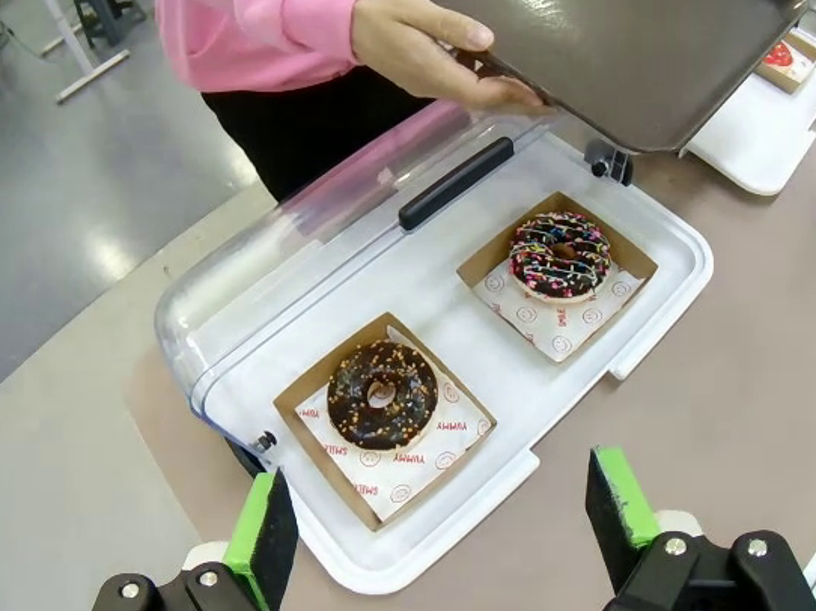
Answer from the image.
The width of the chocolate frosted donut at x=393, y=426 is 89 mm.
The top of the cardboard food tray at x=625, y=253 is 26 mm above the work surface.
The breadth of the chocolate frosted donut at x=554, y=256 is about 93 mm.
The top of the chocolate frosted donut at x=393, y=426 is 41 mm above the work surface.
